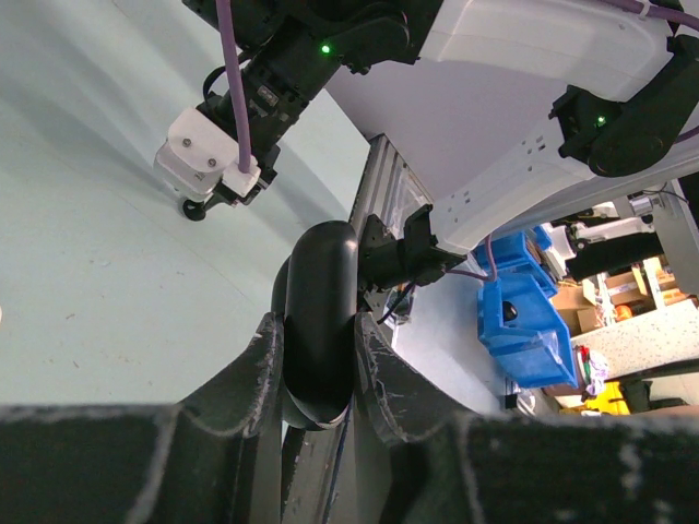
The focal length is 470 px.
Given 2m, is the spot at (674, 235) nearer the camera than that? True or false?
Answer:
True.
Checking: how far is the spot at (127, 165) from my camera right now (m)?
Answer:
0.434m.
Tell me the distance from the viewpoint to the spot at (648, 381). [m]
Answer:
3.709m.
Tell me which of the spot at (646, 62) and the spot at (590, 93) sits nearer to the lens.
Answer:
The spot at (646, 62).
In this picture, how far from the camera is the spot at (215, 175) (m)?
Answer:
0.307m.
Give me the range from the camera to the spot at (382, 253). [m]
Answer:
0.652m.
